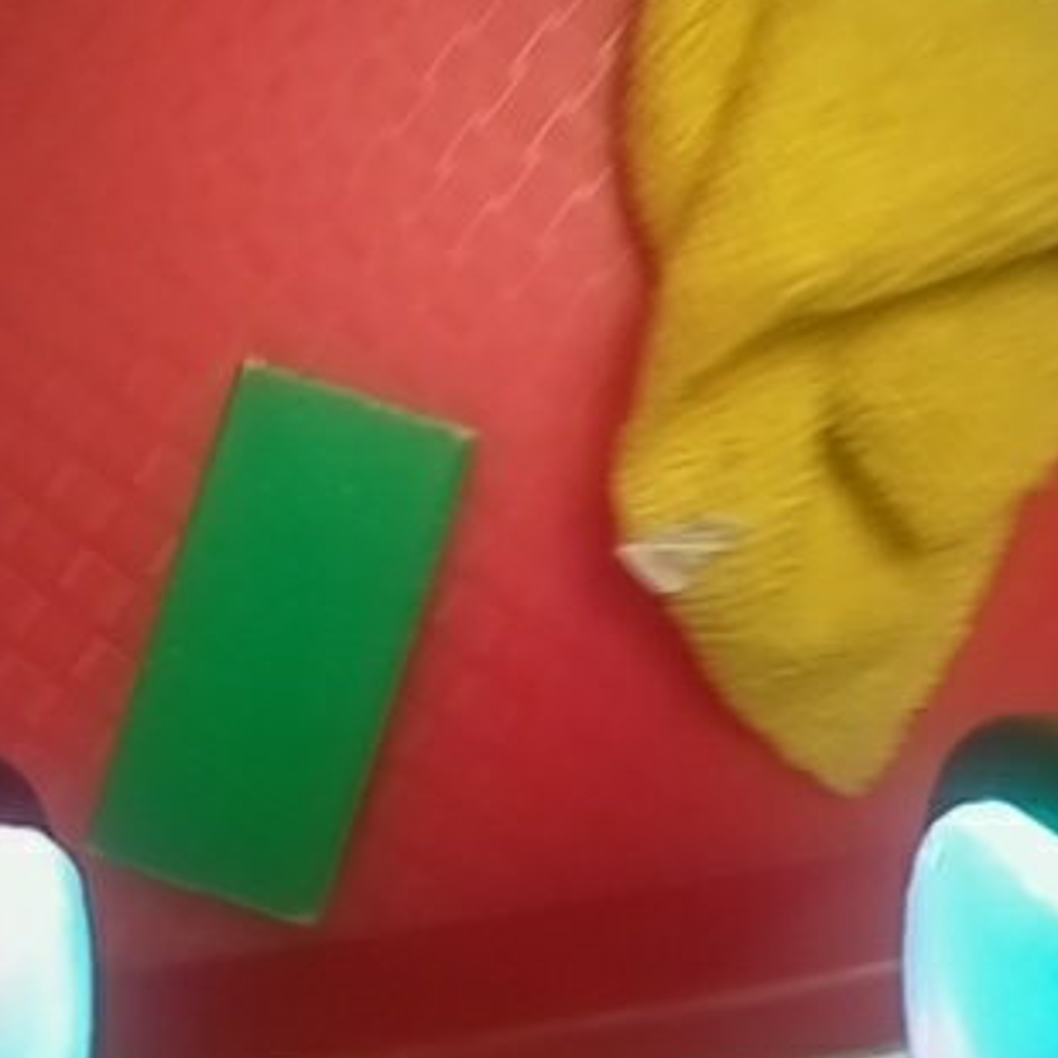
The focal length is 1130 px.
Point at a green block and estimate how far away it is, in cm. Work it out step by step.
Location: (306, 559)
Opposite edges: (200, 887), (361, 399)
Span in pixels = √((361 − 200)² + (887 − 399)²) = 514 px
Physical span ≈ 6.2 cm
Distance from the camera = focal length × physical span ÷ span in pixels = 1130 × 6.2 ÷ 514 = 13.6 cm
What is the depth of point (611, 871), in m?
0.150
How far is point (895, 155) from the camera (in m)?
0.124
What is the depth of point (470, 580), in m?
0.150
